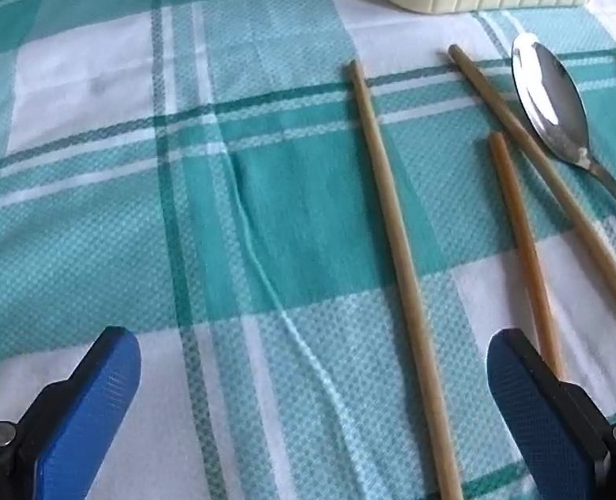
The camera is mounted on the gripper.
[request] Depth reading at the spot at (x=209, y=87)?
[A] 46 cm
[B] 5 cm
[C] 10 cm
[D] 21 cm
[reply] [D] 21 cm
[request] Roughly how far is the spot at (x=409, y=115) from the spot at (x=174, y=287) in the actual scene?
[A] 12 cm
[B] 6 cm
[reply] [A] 12 cm
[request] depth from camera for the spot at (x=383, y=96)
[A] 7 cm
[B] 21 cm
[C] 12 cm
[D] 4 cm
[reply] [B] 21 cm
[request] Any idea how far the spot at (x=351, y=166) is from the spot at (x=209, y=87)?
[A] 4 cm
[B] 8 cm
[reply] [B] 8 cm
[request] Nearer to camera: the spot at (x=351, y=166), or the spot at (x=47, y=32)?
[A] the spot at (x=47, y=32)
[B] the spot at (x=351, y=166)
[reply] [B] the spot at (x=351, y=166)
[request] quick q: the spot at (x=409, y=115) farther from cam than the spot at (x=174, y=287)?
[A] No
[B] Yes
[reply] [B] Yes
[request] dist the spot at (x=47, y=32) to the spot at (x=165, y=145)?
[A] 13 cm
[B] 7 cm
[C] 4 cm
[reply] [A] 13 cm
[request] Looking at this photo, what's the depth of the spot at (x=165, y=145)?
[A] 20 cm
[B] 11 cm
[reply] [A] 20 cm
